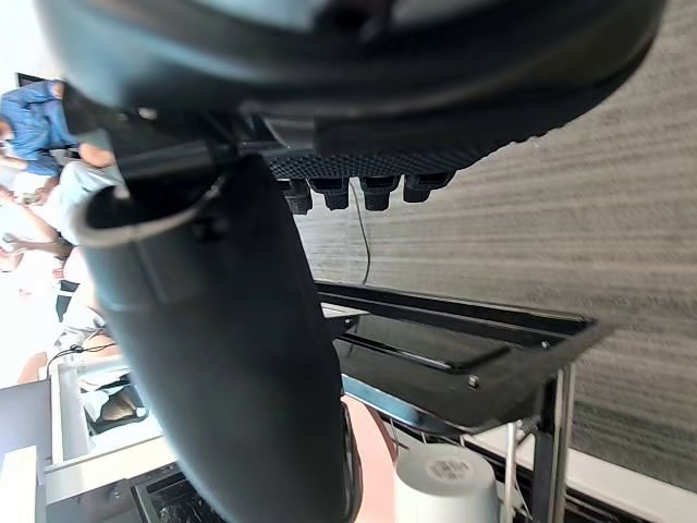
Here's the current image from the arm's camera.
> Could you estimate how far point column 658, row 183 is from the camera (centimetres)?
51.9
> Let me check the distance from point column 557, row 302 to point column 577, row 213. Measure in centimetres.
17.0
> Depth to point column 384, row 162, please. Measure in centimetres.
7.8
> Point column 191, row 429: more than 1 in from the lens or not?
yes
